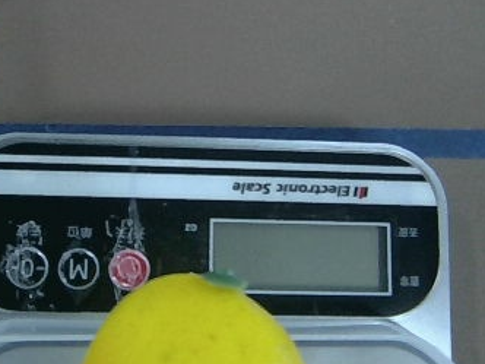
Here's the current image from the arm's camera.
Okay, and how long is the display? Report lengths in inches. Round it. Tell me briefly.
It measures roughly 2 inches.
